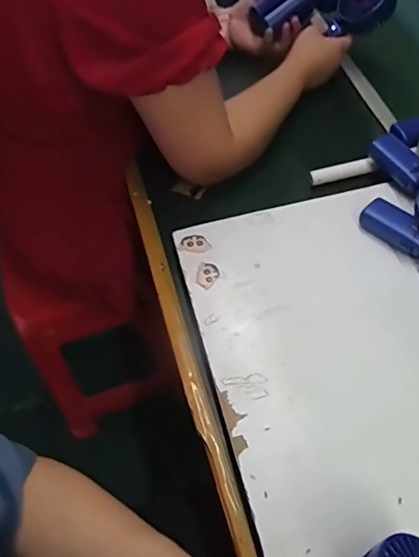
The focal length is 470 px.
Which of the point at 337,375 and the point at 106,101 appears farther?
the point at 106,101

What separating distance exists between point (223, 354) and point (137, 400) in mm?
823

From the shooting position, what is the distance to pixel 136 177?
2.338 feet

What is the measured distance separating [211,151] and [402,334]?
36.3 cm

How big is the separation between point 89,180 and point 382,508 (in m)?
0.586

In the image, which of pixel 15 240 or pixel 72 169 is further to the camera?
pixel 15 240

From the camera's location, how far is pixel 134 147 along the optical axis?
69.0 cm

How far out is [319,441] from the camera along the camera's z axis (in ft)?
1.458

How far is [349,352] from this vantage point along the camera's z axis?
504 mm

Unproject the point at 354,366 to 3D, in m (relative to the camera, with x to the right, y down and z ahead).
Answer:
(0.163, 0.100, 0.494)

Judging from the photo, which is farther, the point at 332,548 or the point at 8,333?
the point at 8,333

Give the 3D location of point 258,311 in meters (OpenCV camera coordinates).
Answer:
(0.060, 0.042, 0.547)

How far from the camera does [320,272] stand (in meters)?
0.571

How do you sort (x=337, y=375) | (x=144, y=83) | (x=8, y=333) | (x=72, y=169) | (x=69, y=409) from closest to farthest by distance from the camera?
(x=337, y=375) < (x=144, y=83) < (x=72, y=169) < (x=69, y=409) < (x=8, y=333)

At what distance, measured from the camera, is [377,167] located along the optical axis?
691 millimetres

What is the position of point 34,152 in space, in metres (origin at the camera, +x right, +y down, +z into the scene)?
(-0.229, -0.161, 0.694)

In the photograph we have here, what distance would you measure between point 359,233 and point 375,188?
0.089 m

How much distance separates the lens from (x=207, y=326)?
0.540 m

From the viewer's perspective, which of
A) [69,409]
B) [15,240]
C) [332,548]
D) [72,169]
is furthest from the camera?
[69,409]

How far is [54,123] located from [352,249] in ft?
1.358

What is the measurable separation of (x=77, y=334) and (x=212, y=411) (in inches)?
21.07

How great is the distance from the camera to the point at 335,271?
573 mm

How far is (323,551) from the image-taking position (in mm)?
382
